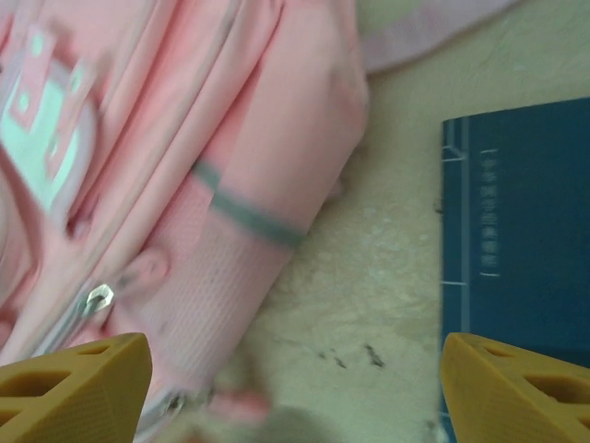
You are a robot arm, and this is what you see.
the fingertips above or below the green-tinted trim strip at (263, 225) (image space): below
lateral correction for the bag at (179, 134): left
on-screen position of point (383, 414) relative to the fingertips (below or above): below
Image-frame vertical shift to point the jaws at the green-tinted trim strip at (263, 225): up
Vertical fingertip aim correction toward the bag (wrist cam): up
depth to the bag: 14.5 cm
